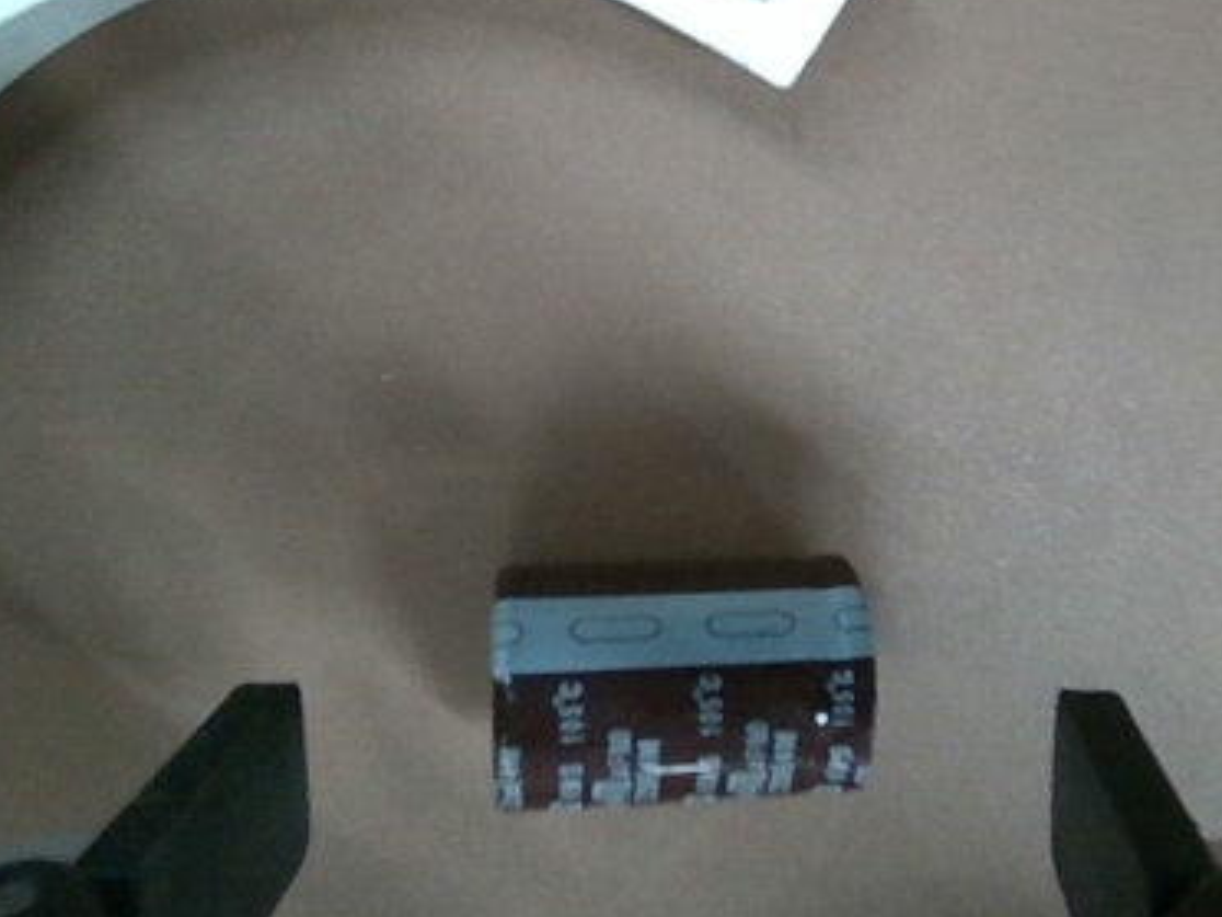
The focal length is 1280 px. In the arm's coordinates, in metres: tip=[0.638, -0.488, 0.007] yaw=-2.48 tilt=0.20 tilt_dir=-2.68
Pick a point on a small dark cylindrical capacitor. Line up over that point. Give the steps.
Small dark cylindrical capacitor: at (678, 685)
Going straight down, the gripper lands at: (679, 761)
Gap right in the picture ≈ -0.002 m
Gap up in the picture ≈ 0.020 m
Picture right, in the arm's axes = (cos(yaw), sin(yaw)) = (cos(-2.48), sin(-2.48)) = (-0.789, -0.614)
Picture up, in the arm's axes = (-sin(yaw), cos(yaw)) = (0.614, -0.789)
Move = gap right * picture right + gap up * picture up = -0.002 * (-0.789, -0.614) + 0.020 * (0.614, -0.789) = (0.014, -0.015) m
New position = tip + move = (0.638, -0.488) + (0.014, -0.015) = (0.652, -0.503) m
Distance to move = sqrt(0.014^2 + (-0.015)^2) = 0.021 m
Already lined up (within 0.02 m)? 0.021 >= 0.02, so no
